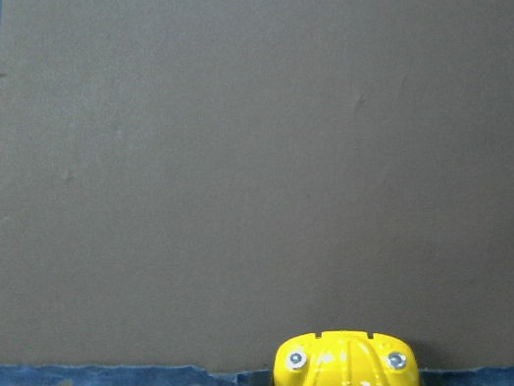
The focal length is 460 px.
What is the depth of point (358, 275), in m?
0.175
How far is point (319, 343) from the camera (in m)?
0.148
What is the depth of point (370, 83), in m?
0.186
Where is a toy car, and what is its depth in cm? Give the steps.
Position in the image: (344, 362)
Edges: (274, 358), (415, 358)
Span in the image = 415 − 274 = 141 px
True span ≈ 4.6 cm
Distance from the camera = focal length × true span / span in the image = 460 × 4.6 / 141 = 15.0 cm
